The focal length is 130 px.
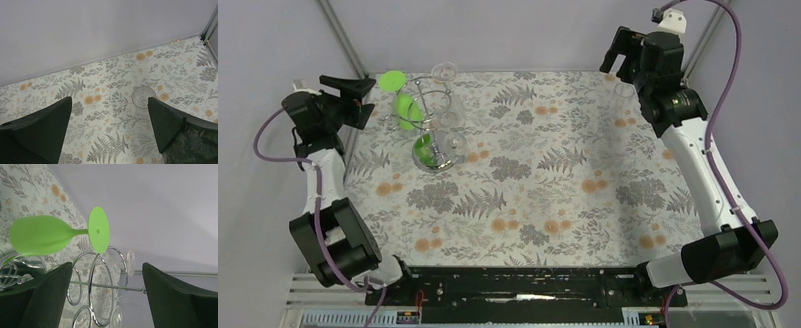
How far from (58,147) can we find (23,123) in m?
0.05

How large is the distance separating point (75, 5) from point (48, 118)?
1.301 ft

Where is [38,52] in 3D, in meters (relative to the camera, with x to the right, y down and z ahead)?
(-0.296, -0.130, 0.547)

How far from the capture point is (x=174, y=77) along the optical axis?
1.683 feet

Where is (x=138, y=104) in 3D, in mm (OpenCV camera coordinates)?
(62, 46, 291)

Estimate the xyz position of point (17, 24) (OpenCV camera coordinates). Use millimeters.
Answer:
(-299, -188, 424)

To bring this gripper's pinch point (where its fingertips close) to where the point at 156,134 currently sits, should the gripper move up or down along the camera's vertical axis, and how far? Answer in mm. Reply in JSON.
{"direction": "down", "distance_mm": 28}

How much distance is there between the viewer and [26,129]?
7.1 centimetres

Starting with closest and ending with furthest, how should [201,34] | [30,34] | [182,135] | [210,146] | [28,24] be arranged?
[210,146] < [182,135] < [28,24] < [30,34] < [201,34]

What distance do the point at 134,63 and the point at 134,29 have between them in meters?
0.14

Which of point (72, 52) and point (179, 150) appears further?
point (72, 52)

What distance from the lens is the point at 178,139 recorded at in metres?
0.08

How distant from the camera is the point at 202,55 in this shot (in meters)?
0.52

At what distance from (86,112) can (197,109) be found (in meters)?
0.40

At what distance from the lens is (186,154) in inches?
2.95

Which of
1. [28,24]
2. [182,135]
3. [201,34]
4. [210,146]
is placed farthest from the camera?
[201,34]

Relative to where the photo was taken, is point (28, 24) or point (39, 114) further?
point (28, 24)

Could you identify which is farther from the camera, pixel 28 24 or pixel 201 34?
pixel 201 34

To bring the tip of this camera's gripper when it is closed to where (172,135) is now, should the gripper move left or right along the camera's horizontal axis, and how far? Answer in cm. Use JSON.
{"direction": "right", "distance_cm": 4.3}

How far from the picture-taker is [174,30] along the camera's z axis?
535 mm

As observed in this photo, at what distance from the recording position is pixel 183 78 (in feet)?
1.65

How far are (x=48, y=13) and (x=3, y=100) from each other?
0.56 meters

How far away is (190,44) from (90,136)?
549 millimetres

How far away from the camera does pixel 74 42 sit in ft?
1.72

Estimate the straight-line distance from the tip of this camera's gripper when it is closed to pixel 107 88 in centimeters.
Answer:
41.4

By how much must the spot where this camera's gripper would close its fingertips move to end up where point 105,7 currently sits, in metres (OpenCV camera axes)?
(-0.014, -0.255, 0.260)

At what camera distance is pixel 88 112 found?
54.1 cm
